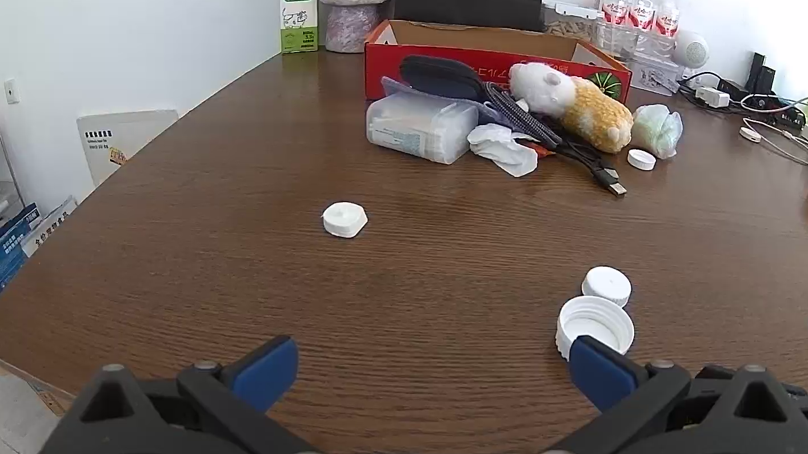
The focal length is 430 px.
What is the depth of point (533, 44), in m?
0.636
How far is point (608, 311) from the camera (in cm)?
21.4
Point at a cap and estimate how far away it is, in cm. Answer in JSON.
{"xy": [344, 219], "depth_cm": 27.6}
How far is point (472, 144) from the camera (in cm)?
36.9
